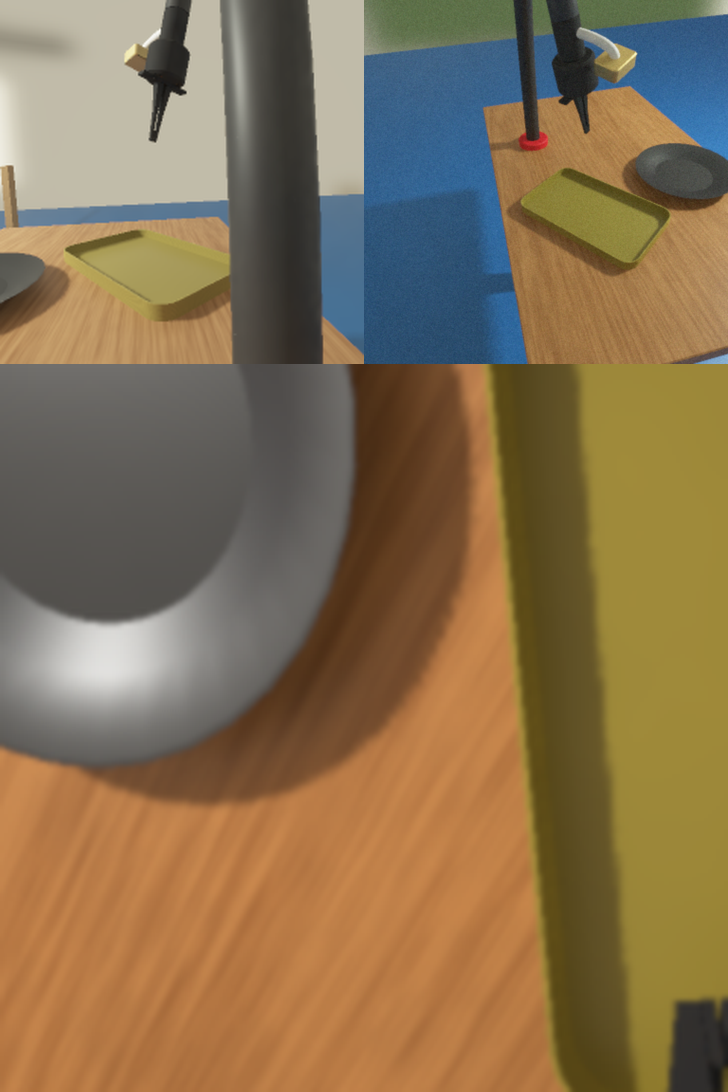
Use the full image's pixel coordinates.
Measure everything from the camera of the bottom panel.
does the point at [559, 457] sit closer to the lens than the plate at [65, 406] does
Yes.

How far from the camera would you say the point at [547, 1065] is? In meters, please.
Approximately 0.396 m.

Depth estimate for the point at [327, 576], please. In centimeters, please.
Approximately 37.4 cm.

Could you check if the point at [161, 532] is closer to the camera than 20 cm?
No.

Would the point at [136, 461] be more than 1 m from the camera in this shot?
No.

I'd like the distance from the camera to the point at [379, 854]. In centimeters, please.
Approximately 41.4 cm.

